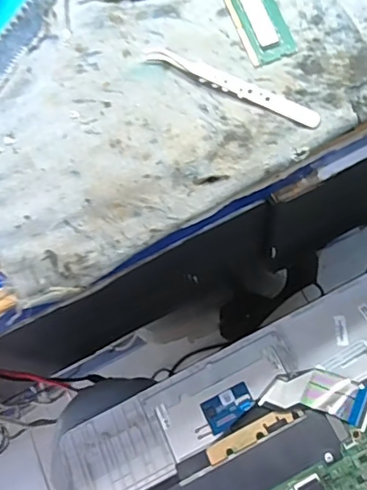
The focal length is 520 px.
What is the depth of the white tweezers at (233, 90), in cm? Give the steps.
Edge pixels: (150, 52), (320, 122)
True span parallel to the image plane ≈ 11.5 cm
Span in pixels = √((320 - 150)² + (122 - 52)²) = 184 px
Distance = focal length · true span / span in pixels = 520 · 11.5 / 184 = 32.5 cm
